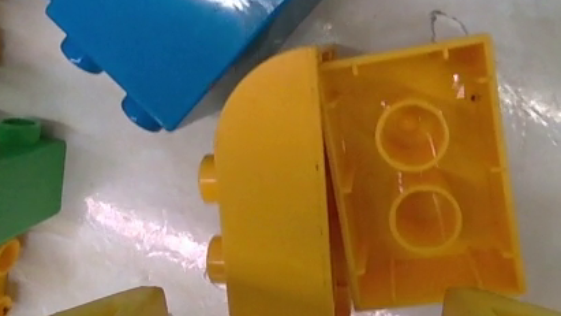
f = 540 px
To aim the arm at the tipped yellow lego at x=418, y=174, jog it 21 mm right and 19 mm up.
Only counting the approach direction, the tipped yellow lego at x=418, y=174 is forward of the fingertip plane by 15 mm.
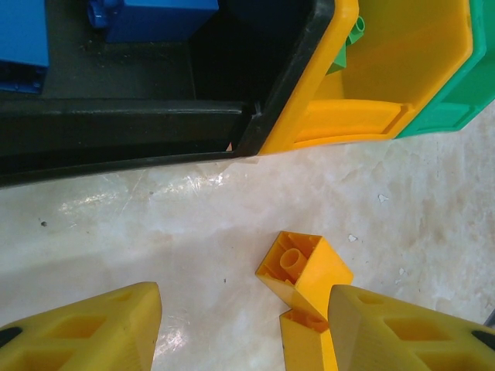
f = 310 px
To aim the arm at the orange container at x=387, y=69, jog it 91 mm right and 55 mm up.
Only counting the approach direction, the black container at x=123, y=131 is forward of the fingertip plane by 24 mm.
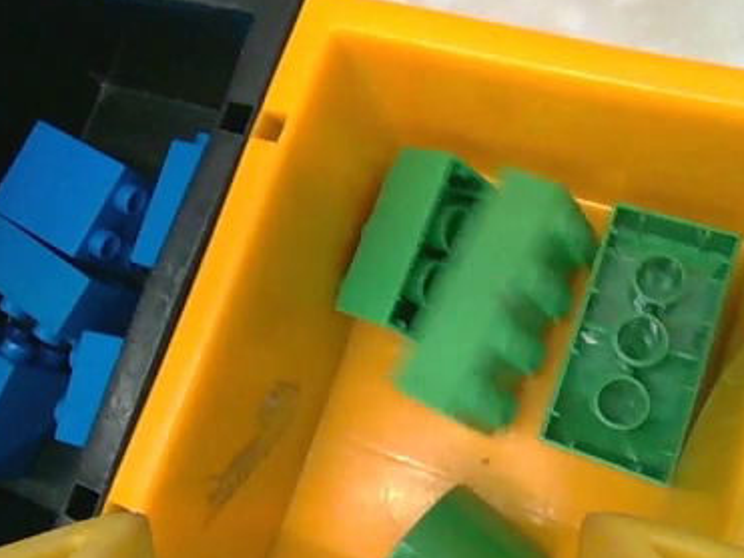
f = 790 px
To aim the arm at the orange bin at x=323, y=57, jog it 8 mm left and 36 mm up.
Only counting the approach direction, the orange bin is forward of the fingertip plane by 107 mm.
